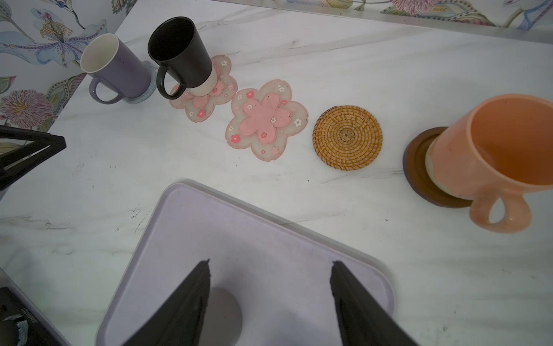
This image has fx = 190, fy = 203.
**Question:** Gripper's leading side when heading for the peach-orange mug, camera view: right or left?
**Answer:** right

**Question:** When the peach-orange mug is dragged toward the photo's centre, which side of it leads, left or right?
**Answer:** left

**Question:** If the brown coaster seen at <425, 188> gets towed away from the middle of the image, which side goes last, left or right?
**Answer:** left

